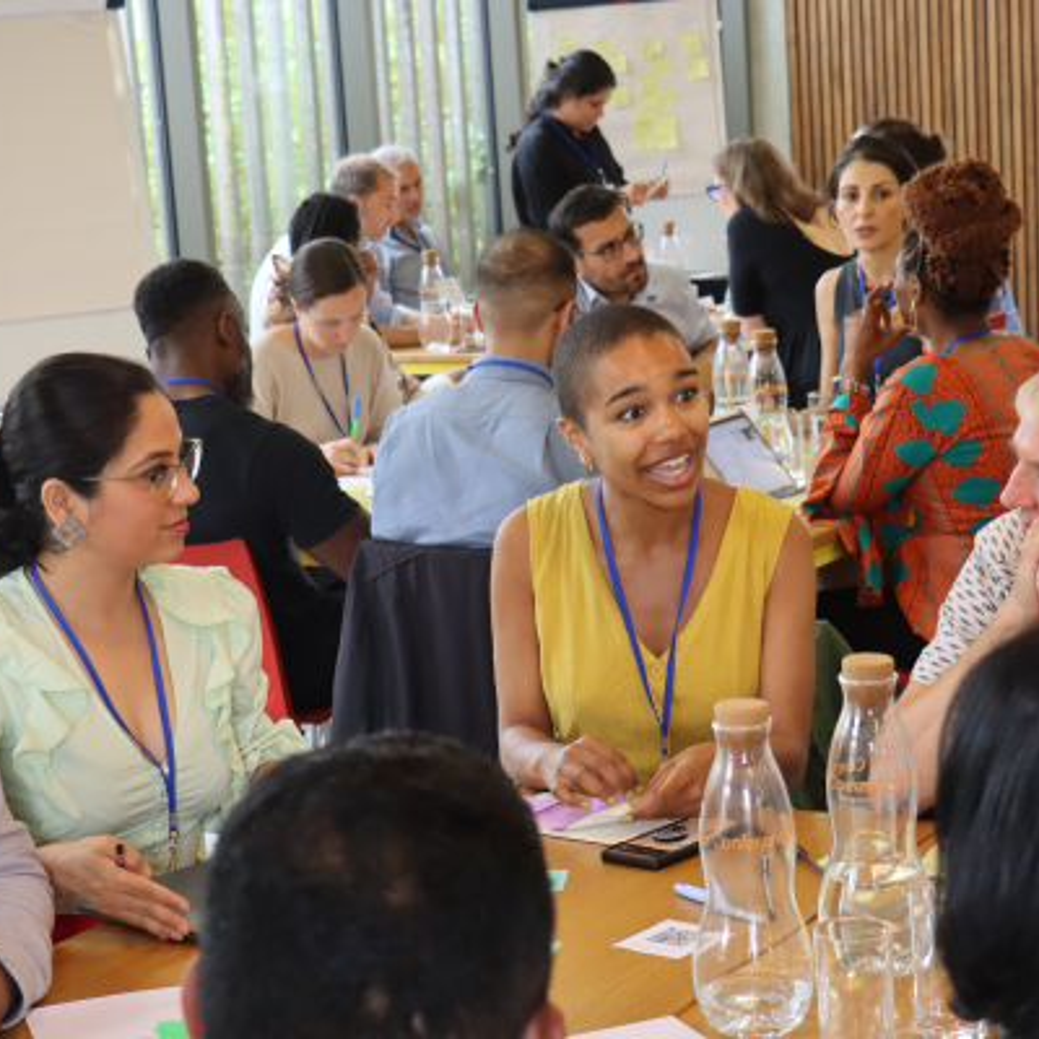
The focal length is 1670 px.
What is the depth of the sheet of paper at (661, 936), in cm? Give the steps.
Edge pixels: (616, 942), (691, 955)
Physical span across the view ≈ 8.1 cm
Span in the image = √((691 - 616)² + (955 - 942)²) = 76 px
Distance = focal length × physical span / span in the image = 1670 × 8.1 / 76 = 178.0 cm
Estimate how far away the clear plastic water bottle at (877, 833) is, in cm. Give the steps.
Edge pixels: (850, 654), (901, 974)
Physical span across the view ≈ 35.0 cm
Span in the image = √((901 - 850)² + (974 - 654)²) = 324 px
Distance = focal length × physical span / span in the image = 1670 × 35.0 / 324 = 180.4 cm
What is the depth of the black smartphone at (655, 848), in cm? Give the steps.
Edge pixels: (601, 859), (693, 824)
Physical span across the view ≈ 11.7 cm
Span in the image = √((693 - 601)² + (859 - 824)²) = 98 px
Distance = focal length × physical span / span in the image = 1670 × 11.7 / 98 = 199.4 cm
